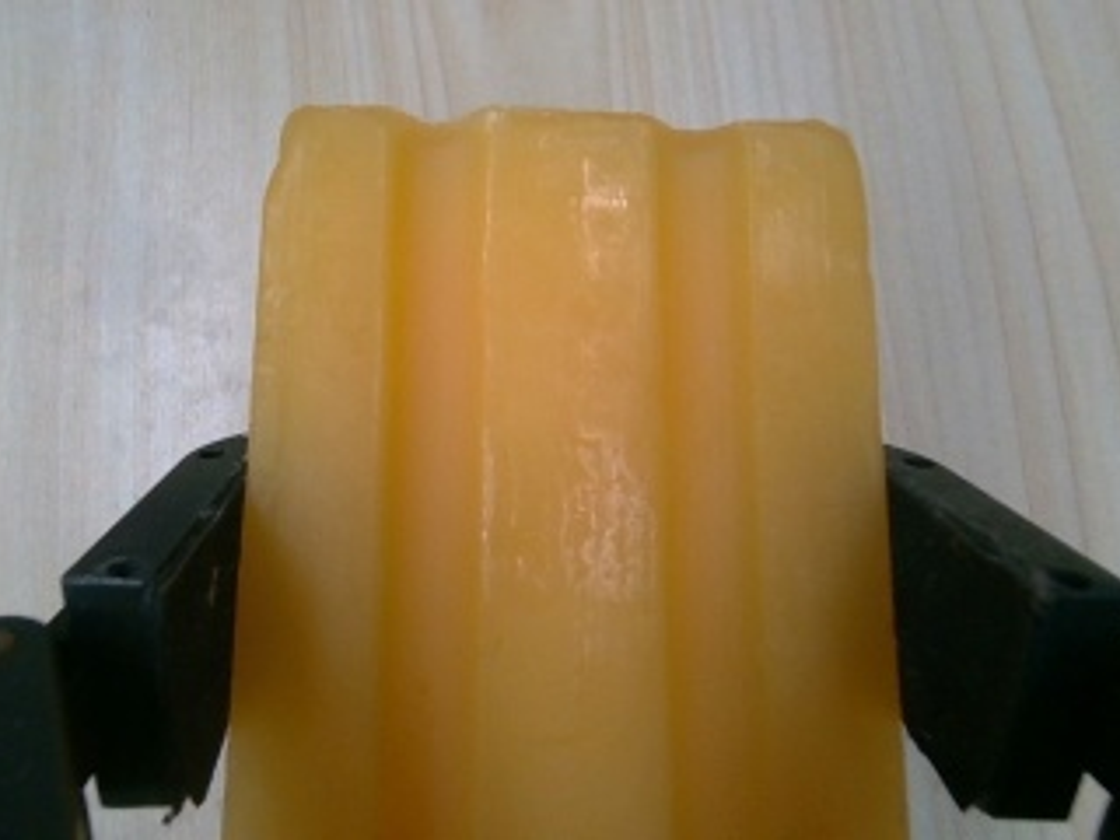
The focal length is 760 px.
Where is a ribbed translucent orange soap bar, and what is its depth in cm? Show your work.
Location: (565, 649)
Edges: (253, 474), (883, 474)
Size in pixels = 883 − 253 = 630 px
Actual size ≈ 6.4 cm
Distance = focal length × actual size ÷ size in pixels = 760 × 6.4 ÷ 630 = 7.7 cm
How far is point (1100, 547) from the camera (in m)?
0.16
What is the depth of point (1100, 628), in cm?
6.1
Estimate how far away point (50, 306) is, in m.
0.18
